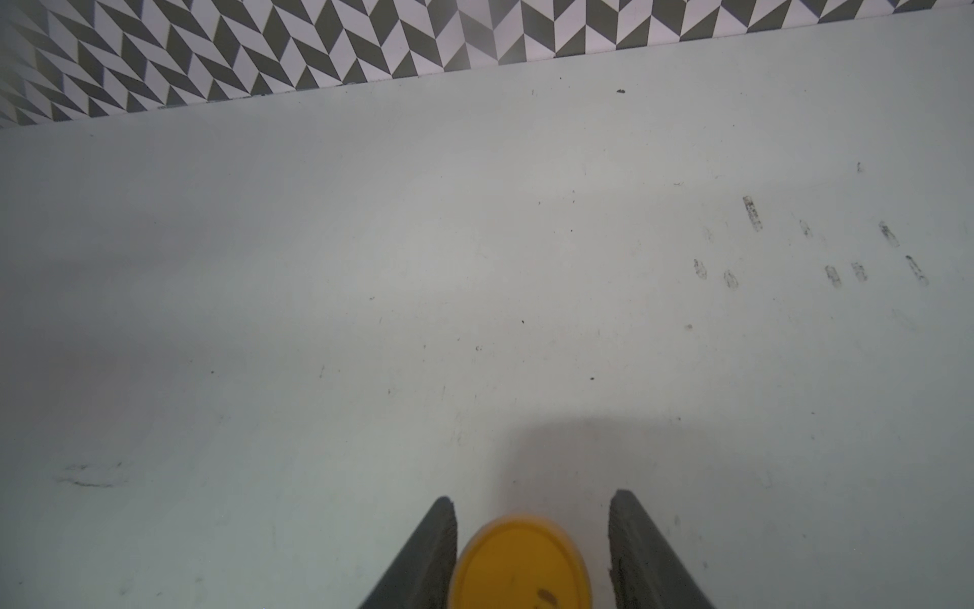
The distance from the gripper fingertips to the yellow lid at 520,565 is what? (in inches)

0.5 inches

